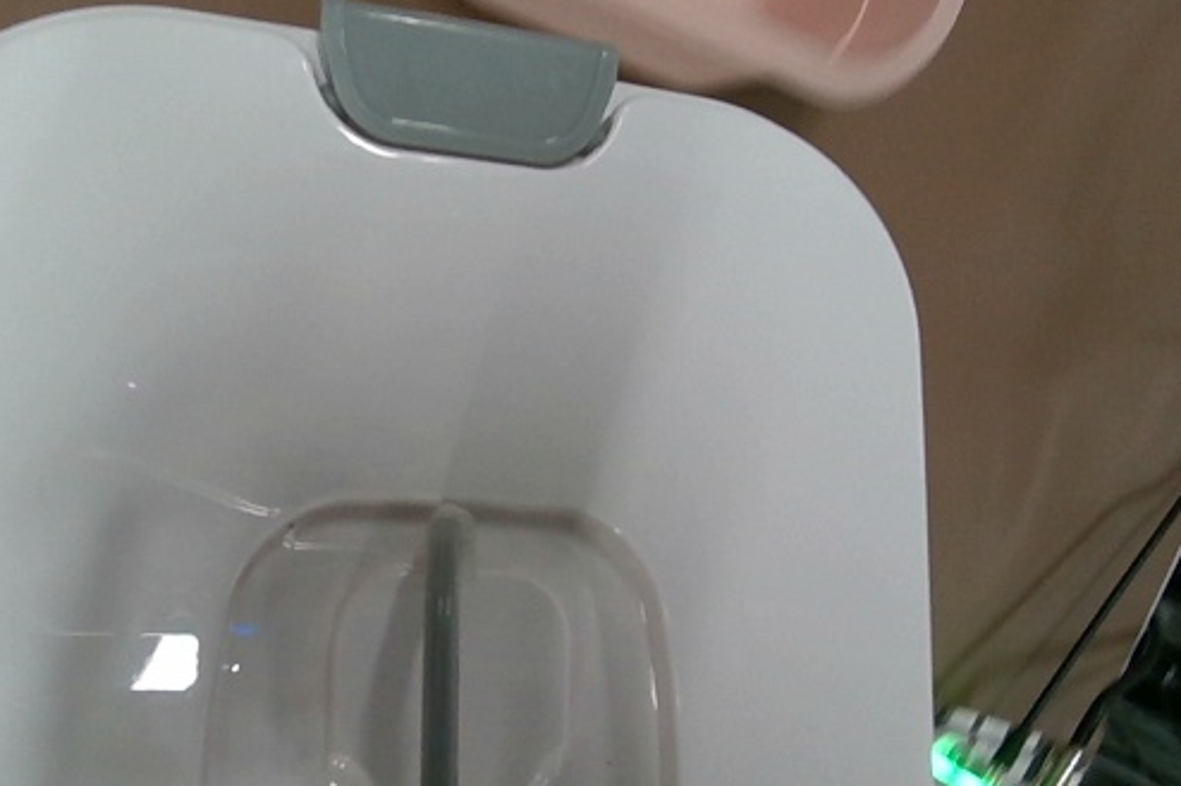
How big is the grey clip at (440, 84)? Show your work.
True size ≈ 5.4 cm
Opposite edges: (326, 64), (604, 114)
Size in the image = √((604 - 326)² + (114 - 64)²) = 282 px
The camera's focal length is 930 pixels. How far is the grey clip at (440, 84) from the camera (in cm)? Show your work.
Distance from the camera = focal length · true size / size in the image = 930 · 5.4 / 282 = 17.8 cm
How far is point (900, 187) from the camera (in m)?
0.56
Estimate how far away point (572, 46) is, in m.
0.18
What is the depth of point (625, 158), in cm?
18.8
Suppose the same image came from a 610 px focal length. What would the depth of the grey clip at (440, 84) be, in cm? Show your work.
Distance from the camera = focal length · true size / size in the image = 610 · 5.4 / 282 = 11.7 cm
